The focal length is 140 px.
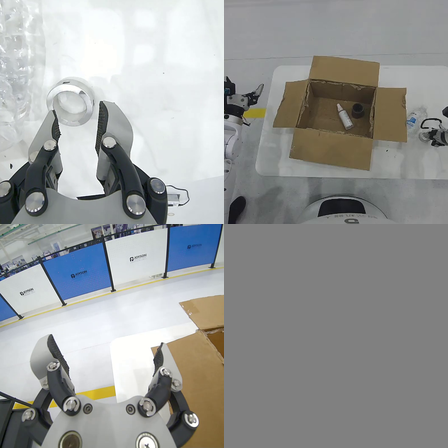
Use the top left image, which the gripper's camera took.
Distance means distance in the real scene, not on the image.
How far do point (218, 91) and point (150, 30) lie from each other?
0.696 ft

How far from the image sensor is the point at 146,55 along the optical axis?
0.295 metres

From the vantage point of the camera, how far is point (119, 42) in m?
0.281

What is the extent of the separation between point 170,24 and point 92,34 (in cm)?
15.3

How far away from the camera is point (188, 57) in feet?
0.980

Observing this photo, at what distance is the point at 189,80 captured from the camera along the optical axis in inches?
12.69

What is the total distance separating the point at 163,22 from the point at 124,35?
7.7 cm

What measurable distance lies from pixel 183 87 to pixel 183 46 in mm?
90

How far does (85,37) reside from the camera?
10.80 inches

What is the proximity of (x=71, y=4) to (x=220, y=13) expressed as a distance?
28.3cm

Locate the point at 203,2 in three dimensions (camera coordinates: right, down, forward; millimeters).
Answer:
(169, -200, 250)

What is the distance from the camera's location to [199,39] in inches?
11.10

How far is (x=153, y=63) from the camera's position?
30.3 centimetres

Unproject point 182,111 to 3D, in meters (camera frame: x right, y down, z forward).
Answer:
(0.171, -0.001, 0.360)

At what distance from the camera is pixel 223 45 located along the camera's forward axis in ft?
0.946

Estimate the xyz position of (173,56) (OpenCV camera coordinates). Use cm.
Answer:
(12.6, -11.6, 29.7)

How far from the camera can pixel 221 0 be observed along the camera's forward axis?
24.9 cm
